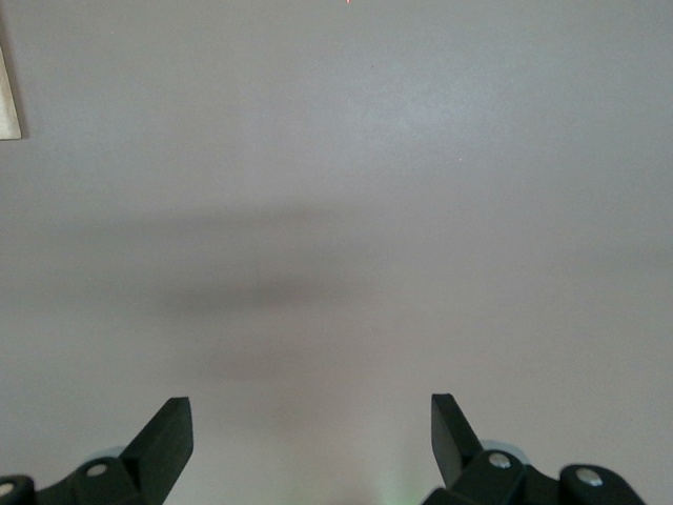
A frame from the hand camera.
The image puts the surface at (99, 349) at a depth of 57.3 centimeters.
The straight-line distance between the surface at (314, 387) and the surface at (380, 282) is 18.1 centimeters.
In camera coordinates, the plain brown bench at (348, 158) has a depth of 50.7 centimeters.
